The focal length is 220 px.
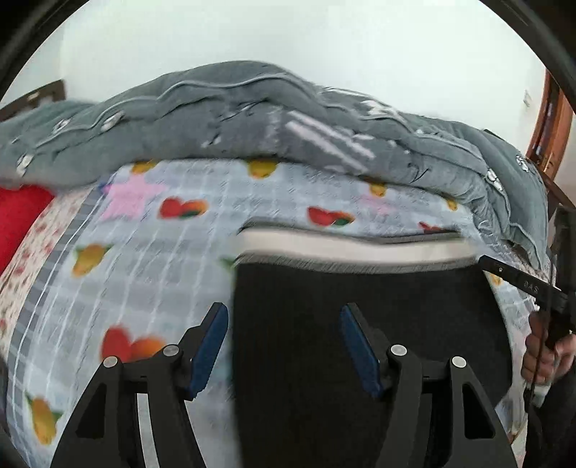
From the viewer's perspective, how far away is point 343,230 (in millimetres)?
337

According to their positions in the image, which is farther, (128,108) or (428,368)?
(128,108)

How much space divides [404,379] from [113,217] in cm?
40.7

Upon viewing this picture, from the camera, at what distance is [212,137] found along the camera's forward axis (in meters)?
0.375

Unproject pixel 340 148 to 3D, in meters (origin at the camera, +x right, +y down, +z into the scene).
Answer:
(0.101, -0.184, 0.365)

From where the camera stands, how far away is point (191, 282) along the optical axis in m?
0.231

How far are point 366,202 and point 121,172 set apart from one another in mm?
494

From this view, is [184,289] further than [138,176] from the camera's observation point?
No

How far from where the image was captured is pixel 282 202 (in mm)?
365

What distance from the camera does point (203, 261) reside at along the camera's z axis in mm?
254

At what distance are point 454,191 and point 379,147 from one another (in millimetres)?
260

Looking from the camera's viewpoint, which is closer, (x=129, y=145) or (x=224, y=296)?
(x=224, y=296)

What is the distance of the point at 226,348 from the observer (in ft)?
0.602

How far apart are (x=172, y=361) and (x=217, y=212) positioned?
28.7 cm

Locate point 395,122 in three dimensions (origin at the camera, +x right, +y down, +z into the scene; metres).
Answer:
(0.230, -0.263, 0.364)

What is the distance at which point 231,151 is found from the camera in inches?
15.28

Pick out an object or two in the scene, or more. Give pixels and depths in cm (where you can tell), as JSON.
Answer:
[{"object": "light blue checked sheet", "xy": [162, 252], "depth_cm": 25.4}, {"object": "bunched grey quilt", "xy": [252, 119], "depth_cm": 35.4}, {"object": "red pillow", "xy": [18, 216]}]

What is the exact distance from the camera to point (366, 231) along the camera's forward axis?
0.345 meters
